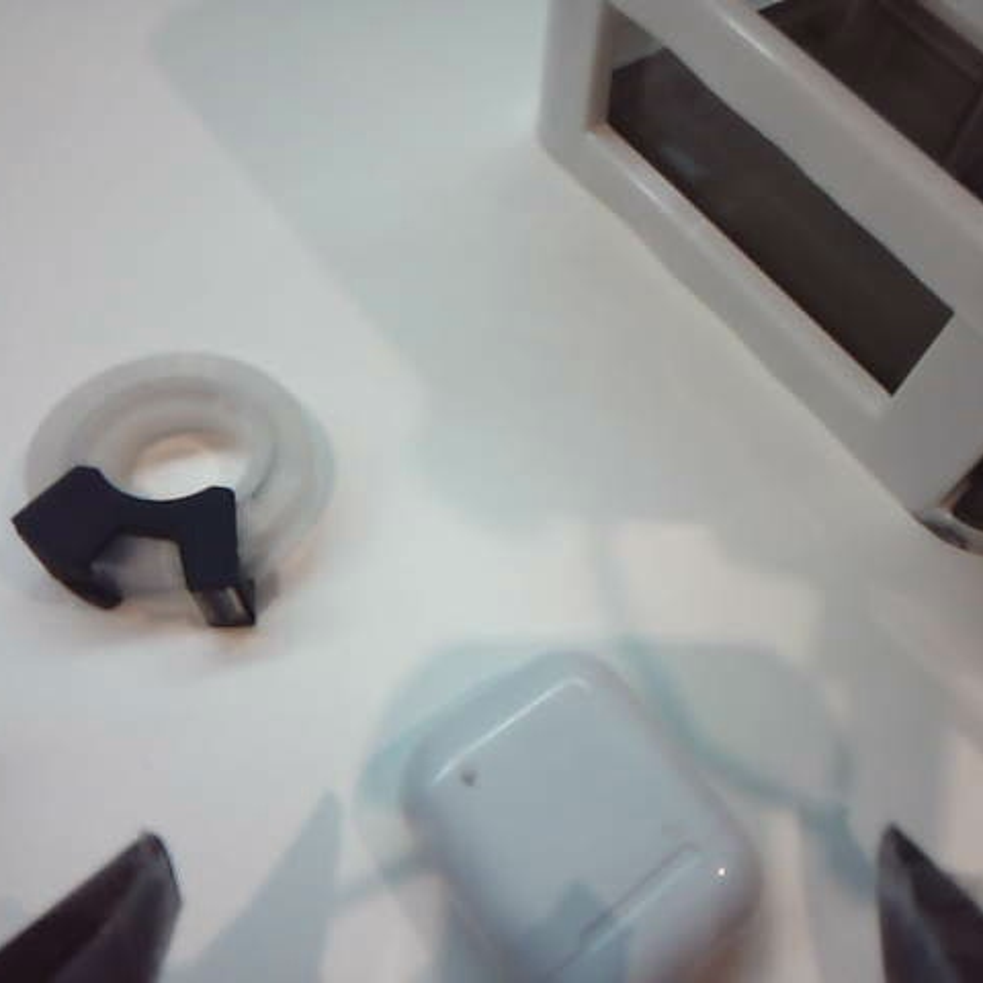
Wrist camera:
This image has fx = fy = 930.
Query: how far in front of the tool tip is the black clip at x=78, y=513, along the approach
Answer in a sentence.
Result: The forward offset of the black clip at x=78, y=513 from the gripper's fingertips along the gripper's pointing direction is 7.3 cm.
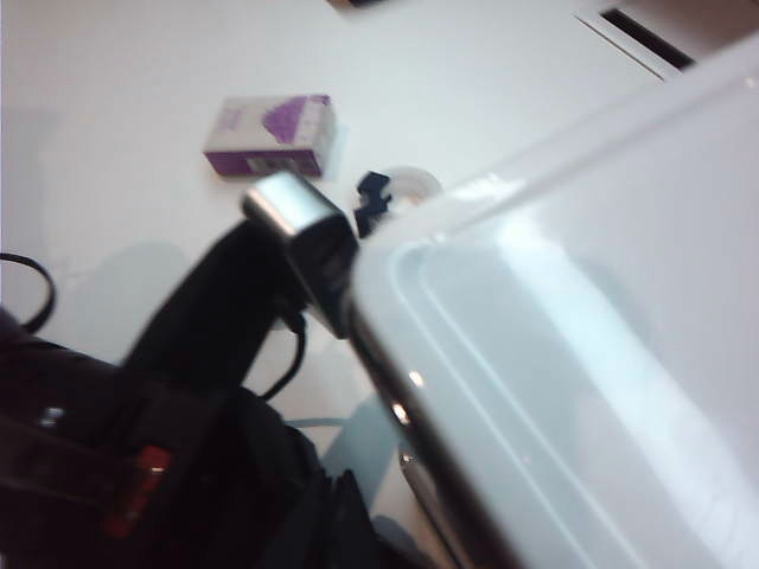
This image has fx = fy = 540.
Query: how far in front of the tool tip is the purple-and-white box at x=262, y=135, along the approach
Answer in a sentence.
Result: The forward offset of the purple-and-white box at x=262, y=135 from the gripper's fingertips along the gripper's pointing direction is 27.9 cm.
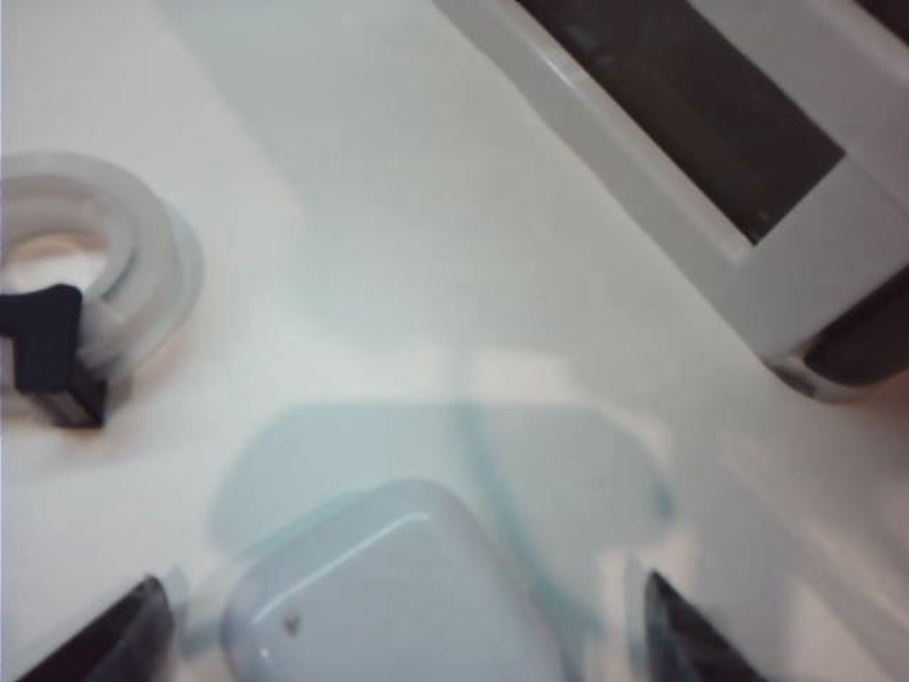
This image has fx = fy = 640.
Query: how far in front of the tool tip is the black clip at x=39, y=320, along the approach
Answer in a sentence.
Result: The forward offset of the black clip at x=39, y=320 from the gripper's fingertips along the gripper's pointing direction is 3.0 cm.
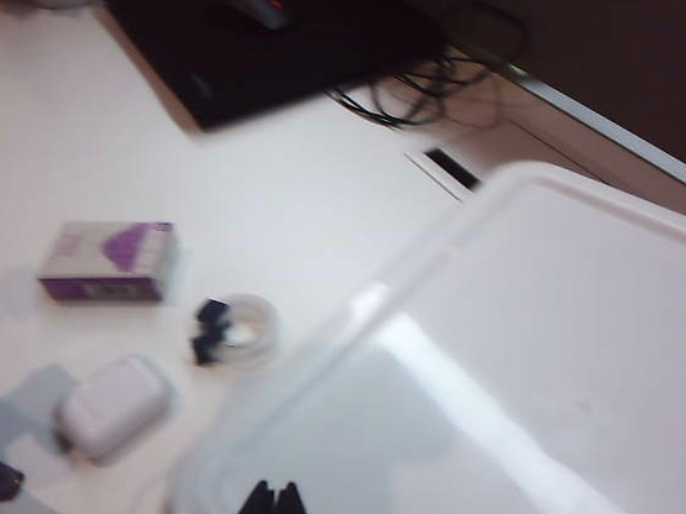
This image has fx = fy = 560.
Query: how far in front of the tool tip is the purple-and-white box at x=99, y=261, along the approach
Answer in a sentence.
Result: The forward offset of the purple-and-white box at x=99, y=261 from the gripper's fingertips along the gripper's pointing direction is 25.3 cm.
